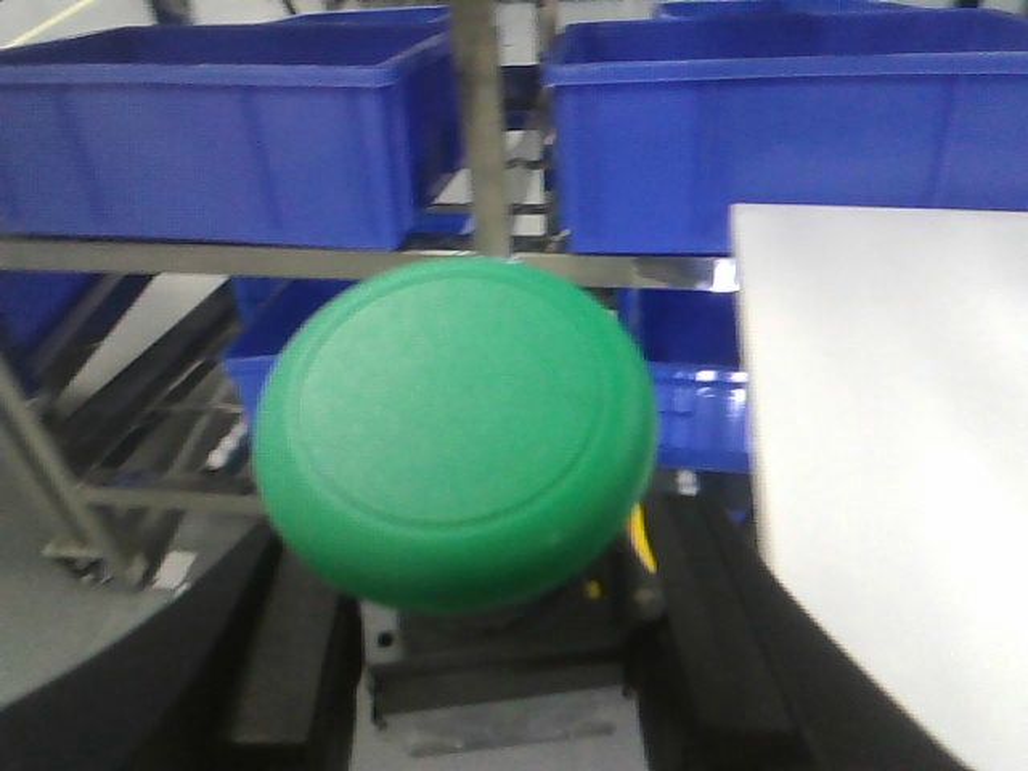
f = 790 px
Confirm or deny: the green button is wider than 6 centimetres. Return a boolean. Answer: false
